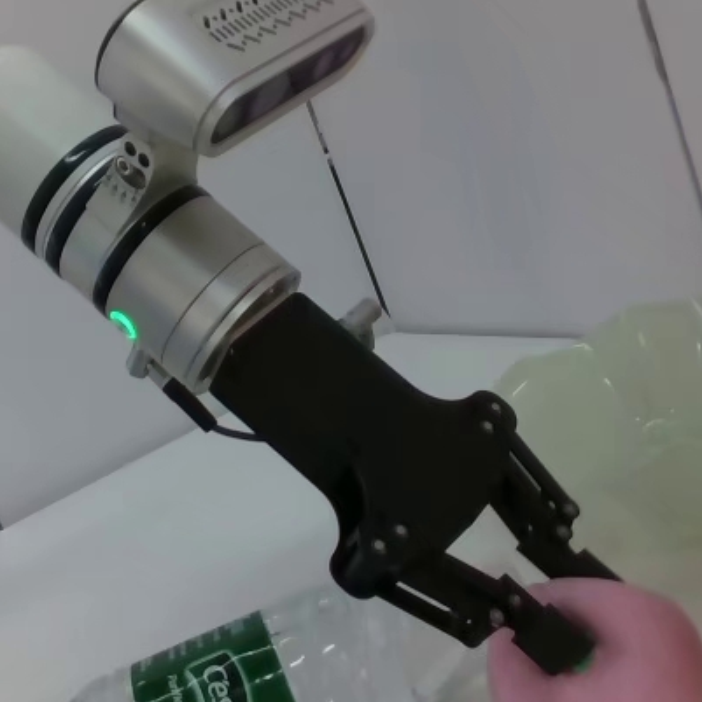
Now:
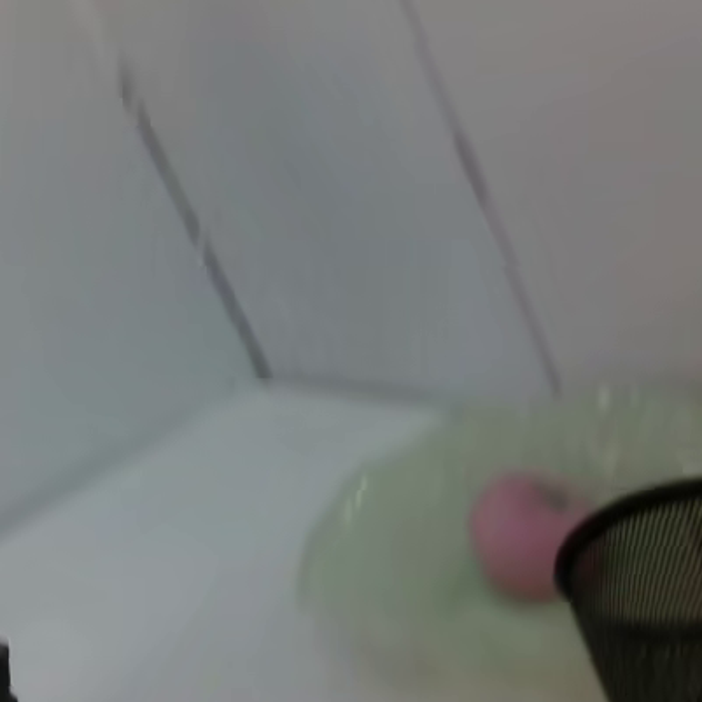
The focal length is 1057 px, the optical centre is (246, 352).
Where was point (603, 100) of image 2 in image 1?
out of view
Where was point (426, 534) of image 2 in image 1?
[594, 422]
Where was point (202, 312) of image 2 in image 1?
[334, 253]
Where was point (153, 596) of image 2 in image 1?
[288, 497]
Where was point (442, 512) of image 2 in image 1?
[611, 401]
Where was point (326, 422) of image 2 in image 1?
[463, 357]
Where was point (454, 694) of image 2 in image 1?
[636, 555]
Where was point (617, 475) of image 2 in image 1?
out of view
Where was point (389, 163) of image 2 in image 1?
[562, 58]
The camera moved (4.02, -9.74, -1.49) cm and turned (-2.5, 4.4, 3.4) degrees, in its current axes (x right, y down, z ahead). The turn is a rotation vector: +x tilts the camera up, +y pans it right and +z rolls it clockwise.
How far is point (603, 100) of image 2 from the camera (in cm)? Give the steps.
Same point in image 1: out of view, so can't triangulate
Depth by eye ~ 50.9 cm
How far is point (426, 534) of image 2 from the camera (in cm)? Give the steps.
Same point in image 1: (594, 422)
Lens distortion: small
Without the rotation = (594, 422) rotated by (2.5, -4.4, -3.4) degrees = (508, 357)
Shift in y = 357 - 534 = -177 px
Pixels from centre = 357 - 352 = 5 px
Depth = (focal length * move down - pixels from centre * move ahead) / shift = (1057 * (-9.74) - 5 * (-1.49)) / (-177) = (-10295.18 - (-7.45)) / (-177) = -10287.73 / (-177) = 58.1 cm
